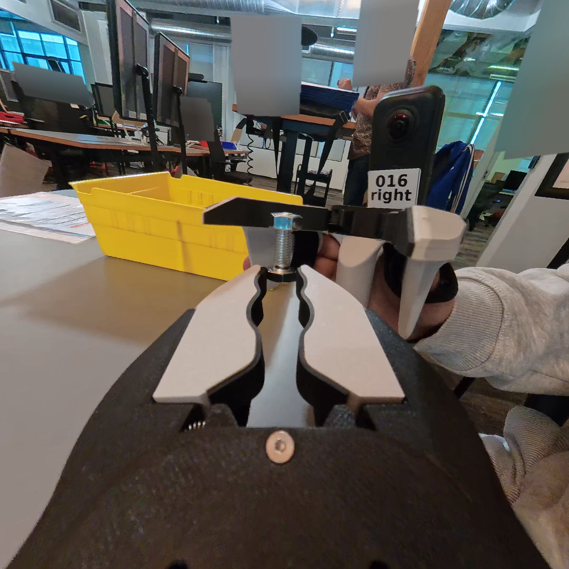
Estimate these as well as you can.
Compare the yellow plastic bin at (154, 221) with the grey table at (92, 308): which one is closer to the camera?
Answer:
grey table
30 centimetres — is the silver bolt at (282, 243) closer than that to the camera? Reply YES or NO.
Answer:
YES
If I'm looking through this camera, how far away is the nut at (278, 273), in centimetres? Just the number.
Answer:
13.1
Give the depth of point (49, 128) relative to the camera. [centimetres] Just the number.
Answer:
245.4
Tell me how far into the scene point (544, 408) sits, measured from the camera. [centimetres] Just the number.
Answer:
29.6
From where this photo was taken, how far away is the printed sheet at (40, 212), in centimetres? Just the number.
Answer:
47.0
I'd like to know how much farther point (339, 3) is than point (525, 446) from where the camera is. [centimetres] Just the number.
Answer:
316.0
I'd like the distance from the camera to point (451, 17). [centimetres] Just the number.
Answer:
277.5
